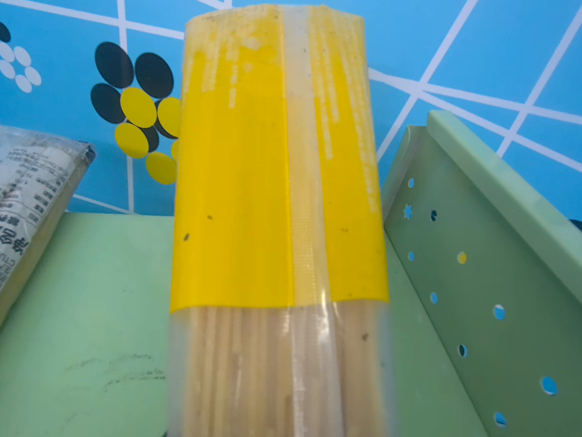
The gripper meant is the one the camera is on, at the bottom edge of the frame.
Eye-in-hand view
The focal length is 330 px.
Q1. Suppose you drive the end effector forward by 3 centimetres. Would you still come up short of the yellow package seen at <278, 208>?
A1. no

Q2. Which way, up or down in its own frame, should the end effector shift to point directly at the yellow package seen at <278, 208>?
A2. up

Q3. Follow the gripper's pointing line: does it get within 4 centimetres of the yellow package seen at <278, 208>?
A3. no

